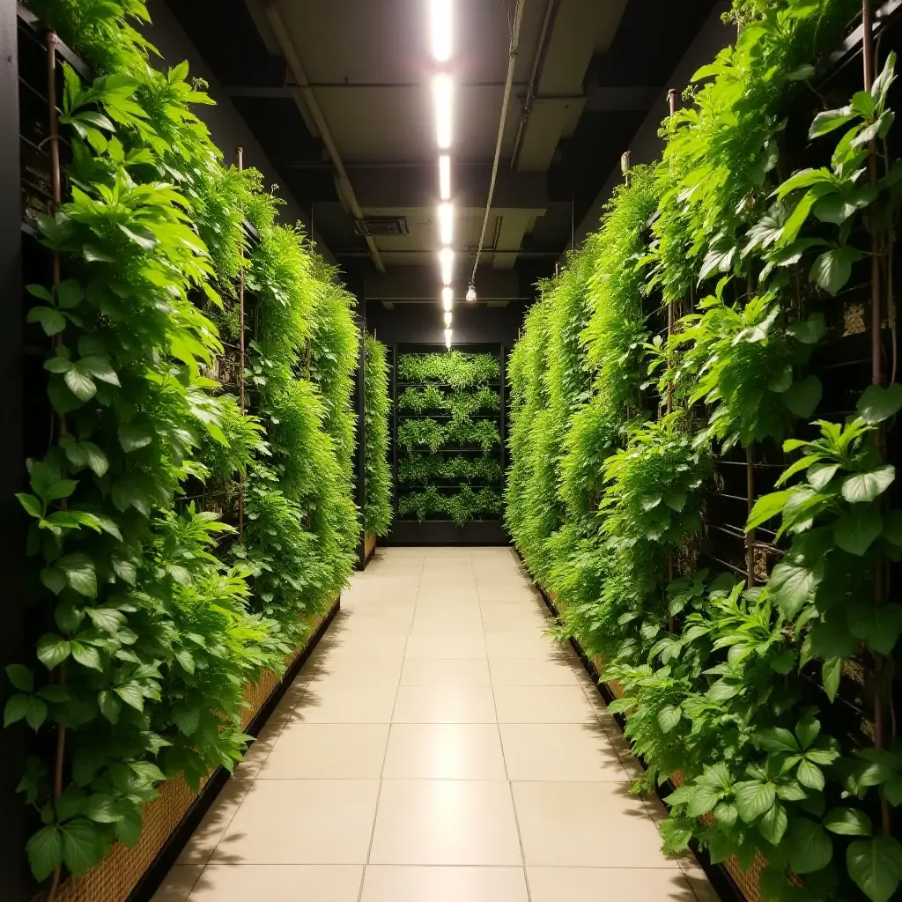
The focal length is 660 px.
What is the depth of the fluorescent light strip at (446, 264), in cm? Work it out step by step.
Endpoints: (446, 247), (446, 286)
Real span: about 39.0 cm
Apparent span = 286 - 247 = 39 px
Distance from the camera = focal length * real span / apparent span = 660 * 39.0 / 39 = 660.0 cm
